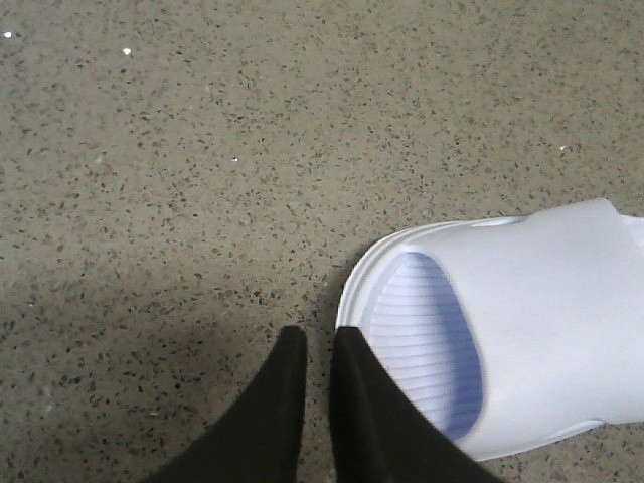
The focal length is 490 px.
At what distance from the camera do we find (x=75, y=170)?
219 mm

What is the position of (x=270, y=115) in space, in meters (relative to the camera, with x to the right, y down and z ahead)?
(-0.027, -0.055, 0.255)

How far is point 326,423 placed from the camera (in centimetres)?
20.1

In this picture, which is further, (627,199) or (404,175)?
(627,199)

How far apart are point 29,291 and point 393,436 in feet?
0.574

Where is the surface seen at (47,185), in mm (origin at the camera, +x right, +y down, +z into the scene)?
(-117, -15, 214)

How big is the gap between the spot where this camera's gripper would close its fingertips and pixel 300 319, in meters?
0.100

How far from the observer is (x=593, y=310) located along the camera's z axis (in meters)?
0.188

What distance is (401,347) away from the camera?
0.202 metres

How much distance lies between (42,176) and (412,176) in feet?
0.567

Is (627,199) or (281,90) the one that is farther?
(627,199)

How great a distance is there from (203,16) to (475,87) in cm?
16.0

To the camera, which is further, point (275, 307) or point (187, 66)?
point (187, 66)

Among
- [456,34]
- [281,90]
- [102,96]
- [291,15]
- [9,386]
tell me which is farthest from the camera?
[456,34]

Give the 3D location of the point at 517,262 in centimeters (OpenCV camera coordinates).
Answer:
(7.8, 1.6, 19.8)

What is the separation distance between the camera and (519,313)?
0.188 metres

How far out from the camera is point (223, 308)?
20.9 cm

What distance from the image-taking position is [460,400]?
19.0cm

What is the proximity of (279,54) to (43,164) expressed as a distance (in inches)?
5.11

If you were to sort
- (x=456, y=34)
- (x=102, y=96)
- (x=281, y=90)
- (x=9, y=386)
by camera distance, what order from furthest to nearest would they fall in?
(x=456, y=34) → (x=281, y=90) → (x=102, y=96) → (x=9, y=386)

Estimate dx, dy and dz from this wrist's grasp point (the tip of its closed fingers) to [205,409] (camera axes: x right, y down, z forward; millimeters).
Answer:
(-45, 39, 76)

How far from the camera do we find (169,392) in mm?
192

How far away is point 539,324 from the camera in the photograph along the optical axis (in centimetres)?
18.6

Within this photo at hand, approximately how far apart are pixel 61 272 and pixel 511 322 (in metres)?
0.176

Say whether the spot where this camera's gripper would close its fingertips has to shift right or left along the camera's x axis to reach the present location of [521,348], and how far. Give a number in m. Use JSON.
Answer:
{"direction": "right", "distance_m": 0.073}

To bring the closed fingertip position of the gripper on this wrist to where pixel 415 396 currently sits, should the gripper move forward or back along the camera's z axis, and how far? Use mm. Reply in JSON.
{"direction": "forward", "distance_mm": 77}

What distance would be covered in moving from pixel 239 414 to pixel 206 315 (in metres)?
0.135
